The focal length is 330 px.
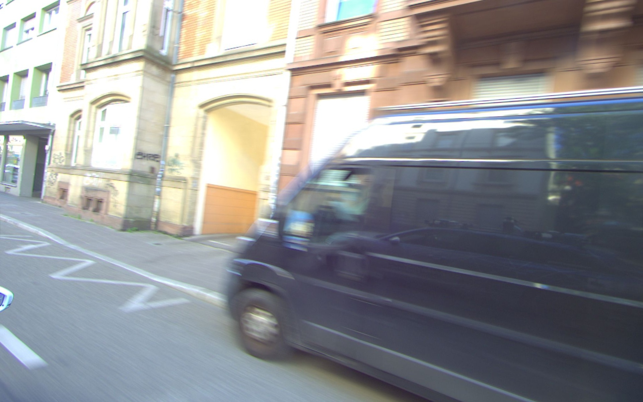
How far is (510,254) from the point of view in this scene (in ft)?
6.87

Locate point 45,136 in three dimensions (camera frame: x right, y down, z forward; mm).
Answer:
(-13529, -3456, 16109)

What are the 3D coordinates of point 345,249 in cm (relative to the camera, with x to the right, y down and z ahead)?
(19, 31, 274)

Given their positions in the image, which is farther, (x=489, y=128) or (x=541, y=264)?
(x=489, y=128)

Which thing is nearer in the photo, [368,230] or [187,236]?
[368,230]

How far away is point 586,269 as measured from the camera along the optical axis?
1882mm

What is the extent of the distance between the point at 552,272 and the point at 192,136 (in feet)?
32.7

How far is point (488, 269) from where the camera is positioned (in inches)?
83.5

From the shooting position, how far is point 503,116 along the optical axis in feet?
7.25

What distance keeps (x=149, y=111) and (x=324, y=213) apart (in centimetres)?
920

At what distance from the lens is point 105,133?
11324 millimetres

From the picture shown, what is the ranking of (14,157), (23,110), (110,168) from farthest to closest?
(14,157)
(23,110)
(110,168)

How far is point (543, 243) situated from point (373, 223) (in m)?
1.11

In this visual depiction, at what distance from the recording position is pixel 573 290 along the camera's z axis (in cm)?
190

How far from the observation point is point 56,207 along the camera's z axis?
46.9 ft

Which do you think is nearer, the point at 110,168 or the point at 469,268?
the point at 469,268

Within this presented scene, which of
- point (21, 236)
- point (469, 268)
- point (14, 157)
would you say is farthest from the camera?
point (14, 157)

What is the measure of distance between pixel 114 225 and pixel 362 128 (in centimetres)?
981

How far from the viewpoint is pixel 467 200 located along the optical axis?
224 cm

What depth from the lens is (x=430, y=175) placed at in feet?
7.85

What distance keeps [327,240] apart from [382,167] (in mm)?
780

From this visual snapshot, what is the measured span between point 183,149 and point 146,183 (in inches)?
59.3

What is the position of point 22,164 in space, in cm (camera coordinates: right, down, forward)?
(-1524, -223, 1679)
